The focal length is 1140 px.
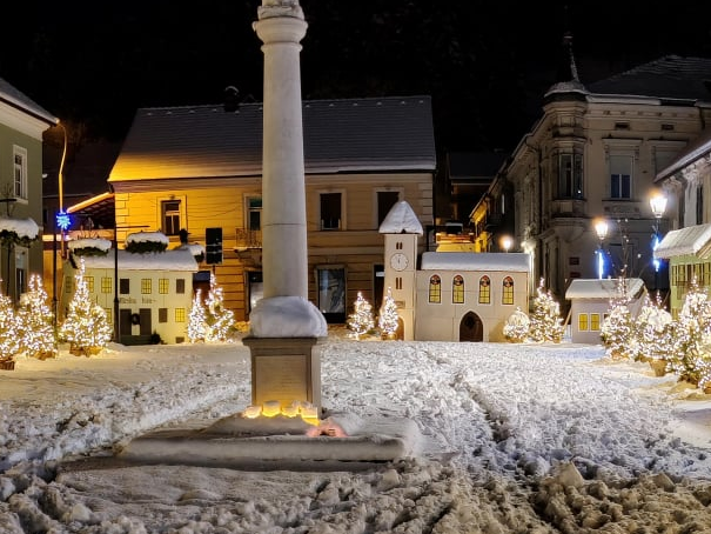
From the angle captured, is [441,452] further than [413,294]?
No

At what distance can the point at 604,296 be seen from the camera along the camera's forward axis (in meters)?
39.4

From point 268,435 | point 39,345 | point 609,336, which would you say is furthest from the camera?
point 609,336

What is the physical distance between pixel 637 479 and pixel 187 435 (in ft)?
14.8

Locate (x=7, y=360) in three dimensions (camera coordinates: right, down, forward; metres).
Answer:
(-7.29, 1.95, 23.18)

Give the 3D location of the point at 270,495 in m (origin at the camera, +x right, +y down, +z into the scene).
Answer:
(-0.75, 2.01, 10.00)

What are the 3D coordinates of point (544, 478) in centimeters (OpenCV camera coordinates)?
(179, 205, 1142)

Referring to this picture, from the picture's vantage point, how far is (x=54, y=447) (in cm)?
1280

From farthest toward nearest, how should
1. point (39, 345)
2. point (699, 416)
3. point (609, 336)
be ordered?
1. point (609, 336)
2. point (39, 345)
3. point (699, 416)

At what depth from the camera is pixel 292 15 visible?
1317 cm

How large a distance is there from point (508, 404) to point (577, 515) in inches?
339

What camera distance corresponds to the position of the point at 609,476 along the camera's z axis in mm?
11417

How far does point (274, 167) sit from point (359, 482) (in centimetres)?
411

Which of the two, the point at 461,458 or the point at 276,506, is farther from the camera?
the point at 461,458

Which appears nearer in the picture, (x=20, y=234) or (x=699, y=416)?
(x=699, y=416)

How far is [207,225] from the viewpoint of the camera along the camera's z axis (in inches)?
1994

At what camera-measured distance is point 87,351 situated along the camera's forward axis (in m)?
28.0

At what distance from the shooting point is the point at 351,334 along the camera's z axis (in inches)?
1606

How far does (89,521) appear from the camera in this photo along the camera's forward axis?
8.77 m

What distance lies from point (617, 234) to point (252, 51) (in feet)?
113

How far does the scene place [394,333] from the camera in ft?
132

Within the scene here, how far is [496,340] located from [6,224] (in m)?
18.3

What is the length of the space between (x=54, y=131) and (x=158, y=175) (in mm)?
16314
